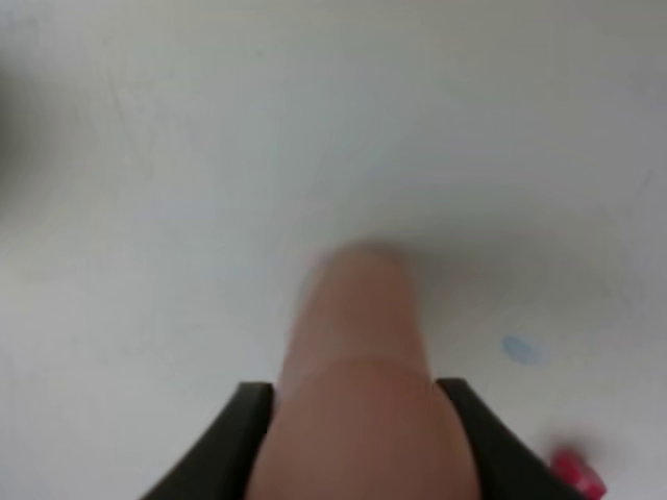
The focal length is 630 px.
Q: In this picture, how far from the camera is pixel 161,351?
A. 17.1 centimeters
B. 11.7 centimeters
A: A. 17.1 centimeters
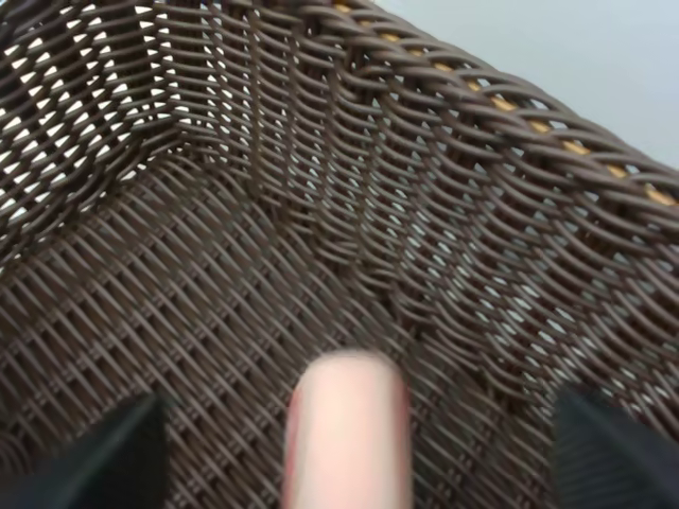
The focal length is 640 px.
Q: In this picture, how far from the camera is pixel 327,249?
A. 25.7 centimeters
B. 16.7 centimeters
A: A. 25.7 centimeters
